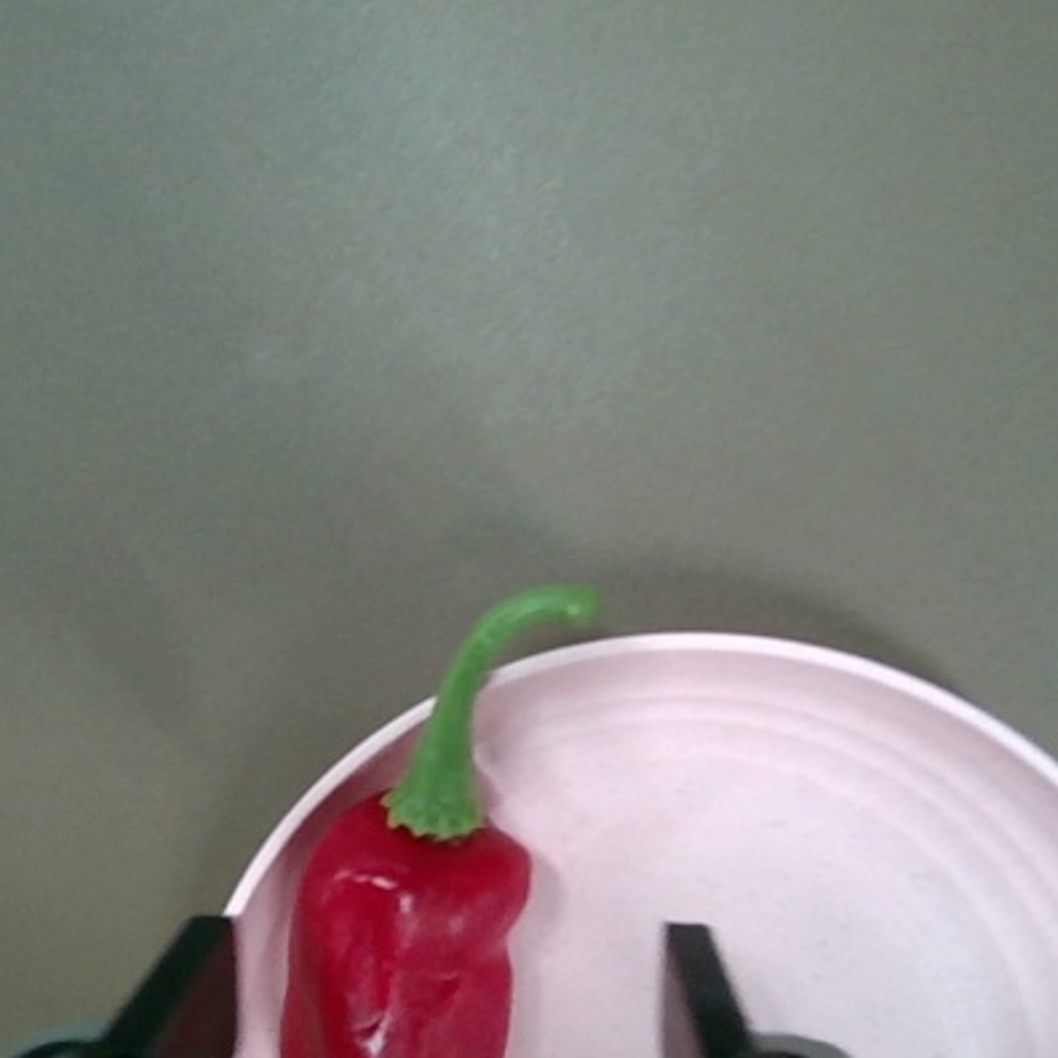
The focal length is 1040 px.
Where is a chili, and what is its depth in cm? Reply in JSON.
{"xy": [399, 1019], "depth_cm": 18.2}
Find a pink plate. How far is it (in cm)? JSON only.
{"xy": [936, 848], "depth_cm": 20.3}
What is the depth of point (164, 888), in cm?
23.0
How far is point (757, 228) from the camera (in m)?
0.209
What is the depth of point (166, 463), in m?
0.225
